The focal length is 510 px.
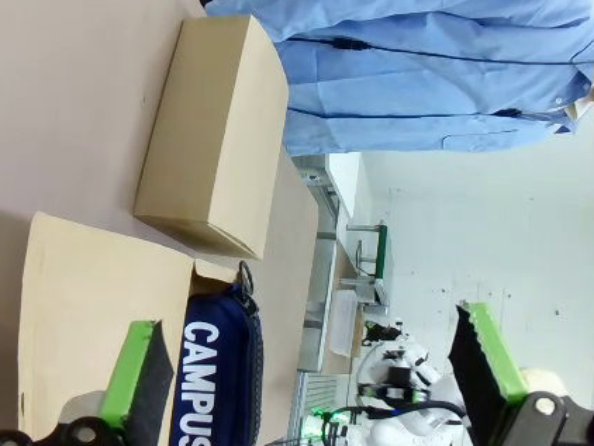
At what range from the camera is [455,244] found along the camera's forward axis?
3539 mm

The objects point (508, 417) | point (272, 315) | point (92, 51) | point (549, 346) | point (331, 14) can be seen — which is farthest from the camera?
point (549, 346)

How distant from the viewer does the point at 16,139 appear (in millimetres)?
336

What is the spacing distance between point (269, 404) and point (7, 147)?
2.727ft

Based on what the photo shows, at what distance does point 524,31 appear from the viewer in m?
0.721

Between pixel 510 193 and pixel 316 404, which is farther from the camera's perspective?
pixel 510 193

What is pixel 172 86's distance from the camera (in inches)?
20.50

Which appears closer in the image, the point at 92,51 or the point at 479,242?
the point at 92,51

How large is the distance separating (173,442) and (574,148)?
3166mm

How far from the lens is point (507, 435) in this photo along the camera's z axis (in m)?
0.083

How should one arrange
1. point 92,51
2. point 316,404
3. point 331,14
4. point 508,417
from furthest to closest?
point 316,404 → point 331,14 → point 92,51 → point 508,417

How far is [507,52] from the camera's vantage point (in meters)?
0.737

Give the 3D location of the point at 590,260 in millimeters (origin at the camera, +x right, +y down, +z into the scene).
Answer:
(2034, 286, 3141)

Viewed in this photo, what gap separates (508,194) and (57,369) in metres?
3.653

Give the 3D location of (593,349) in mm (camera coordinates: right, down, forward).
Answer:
(1925, 845, 2876)

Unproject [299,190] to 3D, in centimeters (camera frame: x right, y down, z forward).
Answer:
(0.5, -7.0, 111.3)

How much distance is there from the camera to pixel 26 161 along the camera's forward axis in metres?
0.350

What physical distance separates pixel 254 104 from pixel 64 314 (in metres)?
0.336

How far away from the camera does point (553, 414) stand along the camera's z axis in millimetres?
85

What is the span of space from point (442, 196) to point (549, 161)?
880 mm

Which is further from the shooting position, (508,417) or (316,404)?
(316,404)

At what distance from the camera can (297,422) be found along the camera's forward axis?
6.653 ft

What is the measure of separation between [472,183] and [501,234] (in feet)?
1.390
